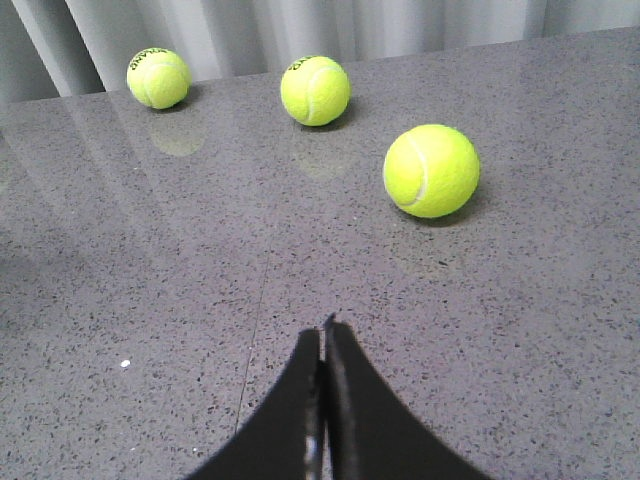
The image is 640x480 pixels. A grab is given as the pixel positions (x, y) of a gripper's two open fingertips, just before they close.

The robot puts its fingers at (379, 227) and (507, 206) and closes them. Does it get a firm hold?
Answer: No

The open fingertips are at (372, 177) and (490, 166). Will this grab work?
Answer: Yes

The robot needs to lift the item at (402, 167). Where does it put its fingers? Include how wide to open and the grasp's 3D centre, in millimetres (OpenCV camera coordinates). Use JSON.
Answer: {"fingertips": [[373, 180], [490, 167]], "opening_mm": 83, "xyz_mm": [82, -39, 355]}

